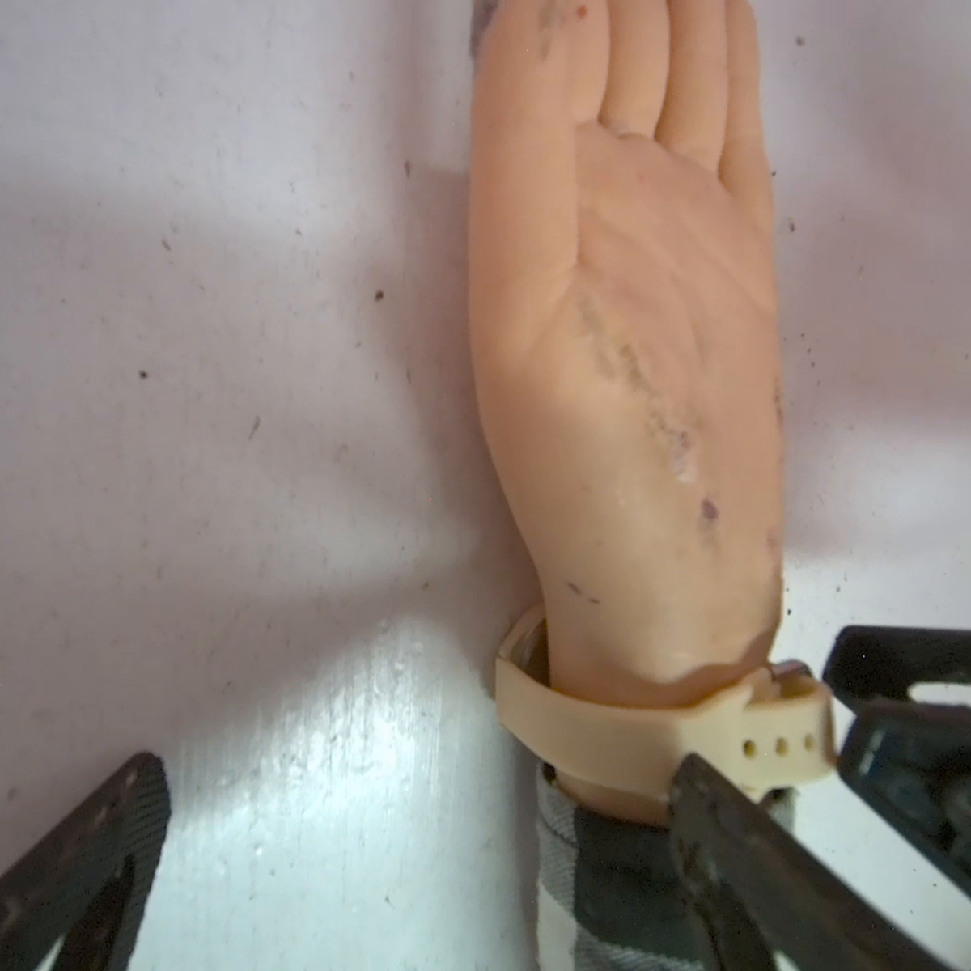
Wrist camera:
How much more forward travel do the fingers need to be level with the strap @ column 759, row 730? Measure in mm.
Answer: 11 mm
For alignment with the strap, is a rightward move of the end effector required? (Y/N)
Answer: Y
